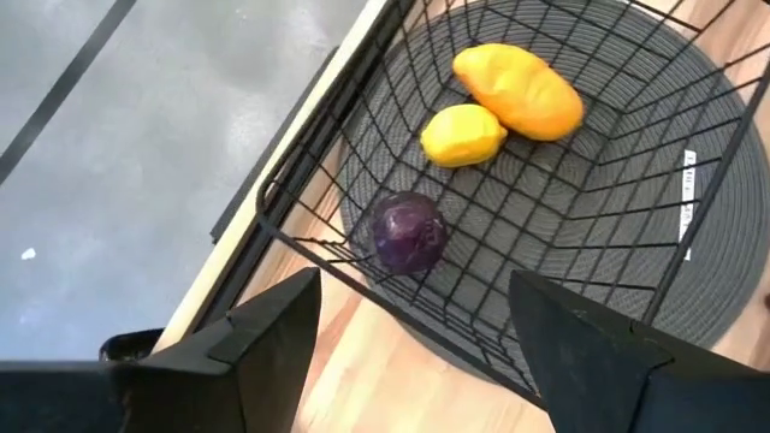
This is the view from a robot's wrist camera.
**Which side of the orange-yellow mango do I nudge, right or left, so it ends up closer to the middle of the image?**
right

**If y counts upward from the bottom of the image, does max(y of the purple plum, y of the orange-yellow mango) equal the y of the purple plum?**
no

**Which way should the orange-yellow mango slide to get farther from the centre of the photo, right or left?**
right

